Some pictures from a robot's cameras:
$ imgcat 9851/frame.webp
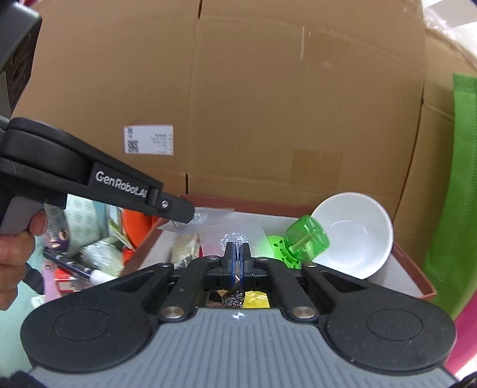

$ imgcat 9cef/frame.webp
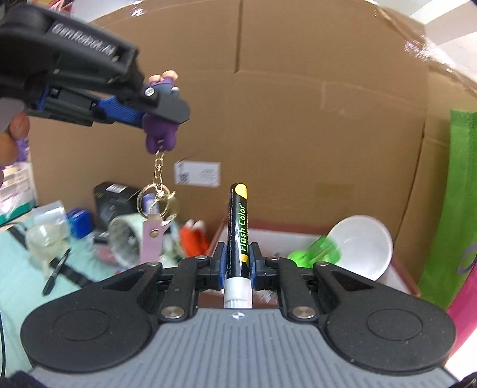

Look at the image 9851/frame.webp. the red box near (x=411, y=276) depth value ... 17cm
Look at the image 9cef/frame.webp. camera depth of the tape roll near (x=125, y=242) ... 33cm
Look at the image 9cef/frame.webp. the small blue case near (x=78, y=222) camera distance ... 41cm
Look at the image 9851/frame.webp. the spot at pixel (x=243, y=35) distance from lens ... 20cm
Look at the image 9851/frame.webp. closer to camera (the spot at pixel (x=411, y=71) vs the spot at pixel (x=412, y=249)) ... The spot at pixel (x=411, y=71)
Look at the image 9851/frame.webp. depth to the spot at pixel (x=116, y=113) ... 24cm
